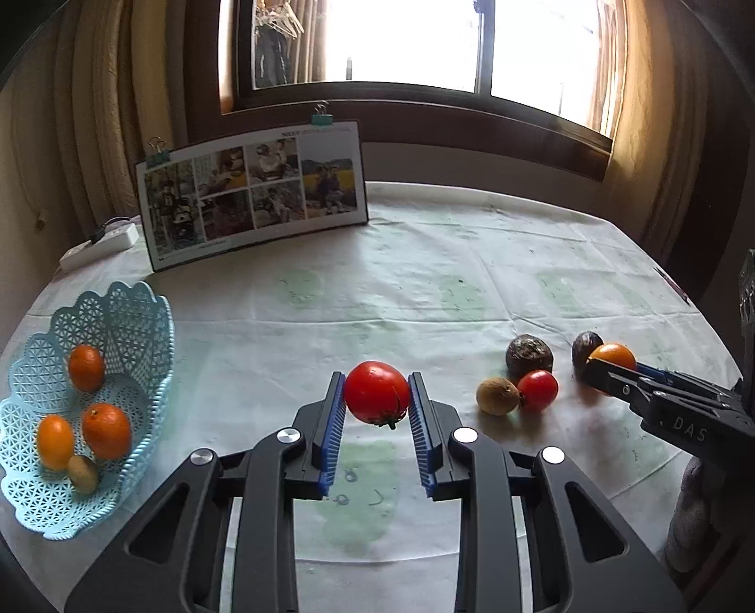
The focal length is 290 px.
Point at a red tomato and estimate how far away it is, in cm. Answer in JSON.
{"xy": [376, 392], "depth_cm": 10.7}
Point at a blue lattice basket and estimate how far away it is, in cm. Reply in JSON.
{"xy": [130, 324], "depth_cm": 18.0}
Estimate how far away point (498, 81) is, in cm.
61.3
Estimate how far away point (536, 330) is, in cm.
23.2
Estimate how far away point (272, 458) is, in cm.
6.6
